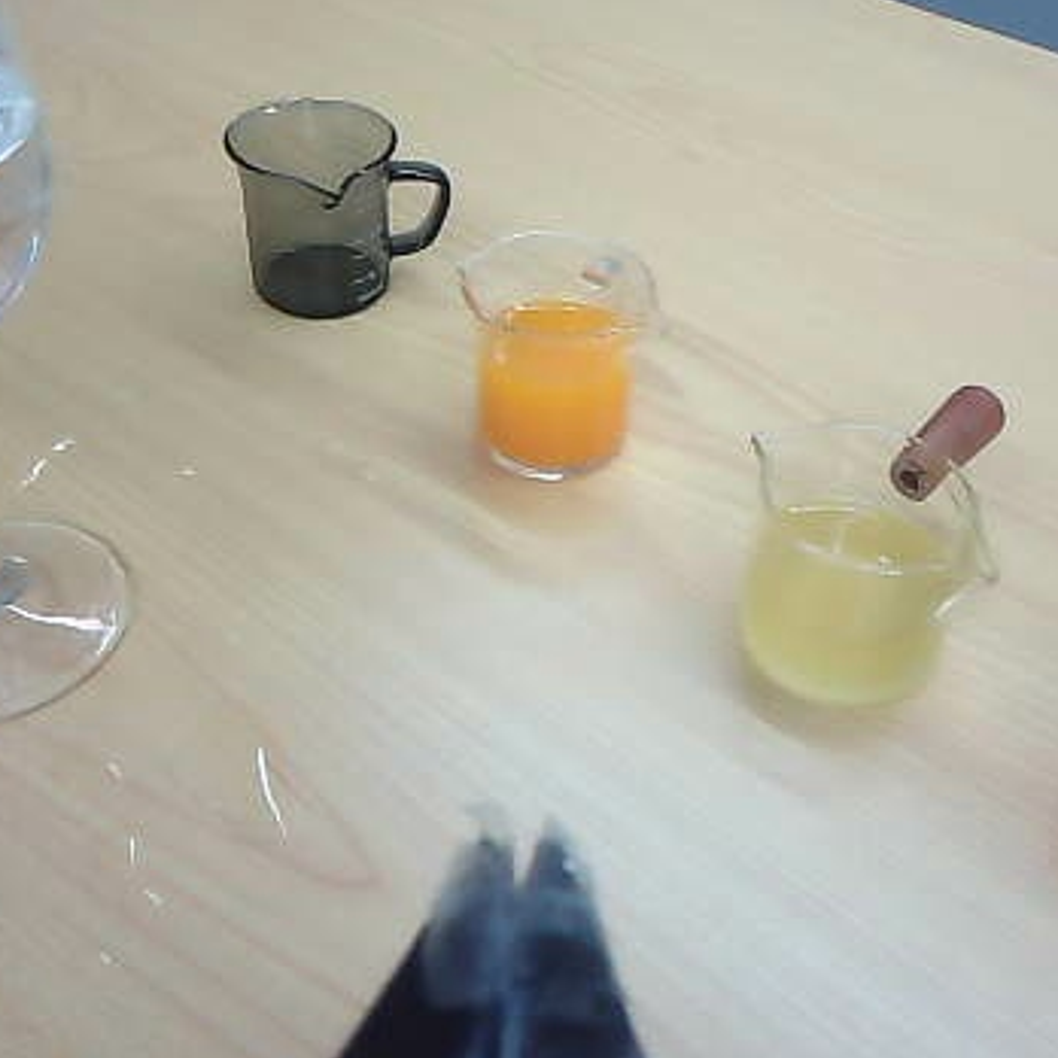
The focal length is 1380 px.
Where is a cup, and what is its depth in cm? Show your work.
Location: (314, 159)
Edges: (324, 101), (367, 306)
Apparent span = sqrt((367 - 324)^2 + (306 - 101)^2) = 209 px
True span ≈ 7.7 cm
Distance from the camera = focal length * true span / apparent span = 1380 * 7.7 / 209 = 50.8 cm
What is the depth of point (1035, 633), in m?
0.413
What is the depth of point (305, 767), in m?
0.356
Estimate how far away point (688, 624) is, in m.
0.405
